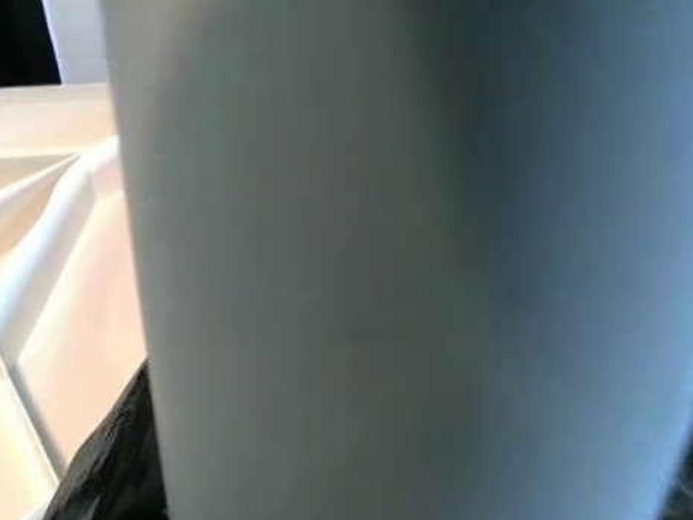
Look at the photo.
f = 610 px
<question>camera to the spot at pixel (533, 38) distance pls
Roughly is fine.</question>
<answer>It's 4 cm away.</answer>
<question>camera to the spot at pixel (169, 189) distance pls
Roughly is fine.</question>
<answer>It's 5 cm away.</answer>
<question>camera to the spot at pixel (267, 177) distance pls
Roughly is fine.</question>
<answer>It's 5 cm away.</answer>
